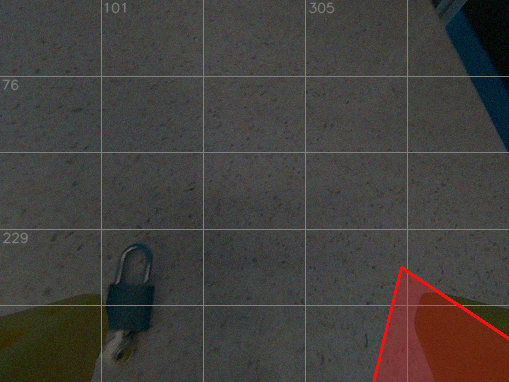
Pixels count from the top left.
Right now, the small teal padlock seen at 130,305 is 4.3 inches from the gripper tips.
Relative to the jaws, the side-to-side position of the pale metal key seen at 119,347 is 3.0 inches left.
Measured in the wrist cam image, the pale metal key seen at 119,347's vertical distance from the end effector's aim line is 3.0 inches down.
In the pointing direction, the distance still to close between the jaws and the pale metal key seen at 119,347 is 1.7 inches.
